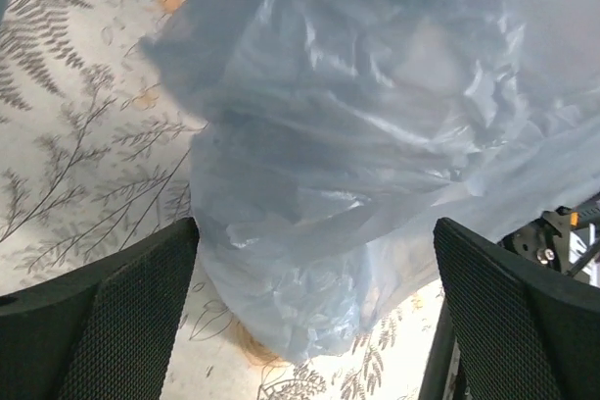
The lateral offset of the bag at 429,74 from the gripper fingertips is 3 cm right.
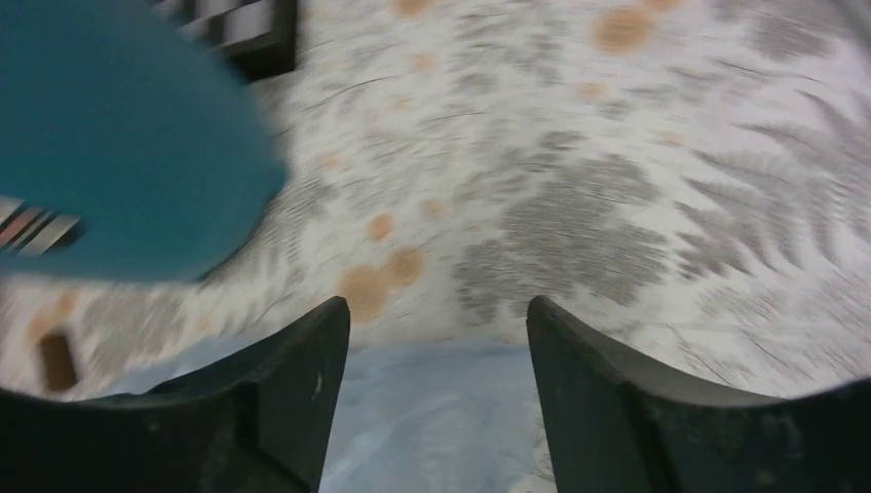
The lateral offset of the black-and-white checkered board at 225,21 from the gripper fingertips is 20 cm left.
